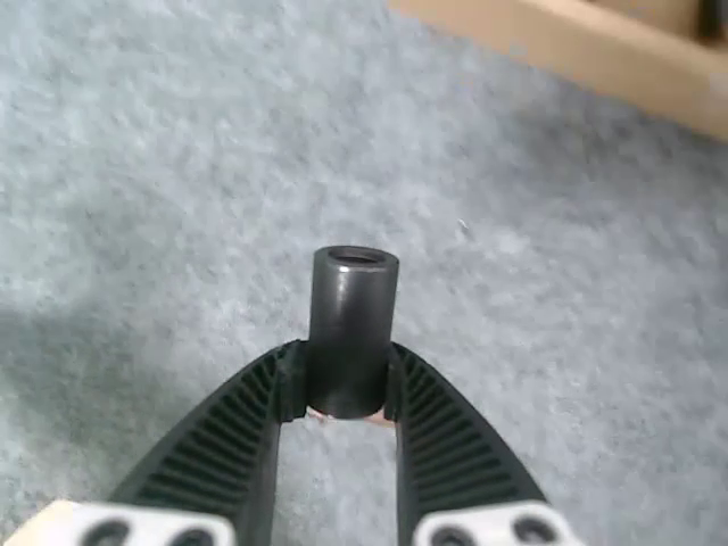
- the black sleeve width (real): 1.9 centimetres
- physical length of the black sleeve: 4.3 centimetres
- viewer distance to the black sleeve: 11.7 centimetres
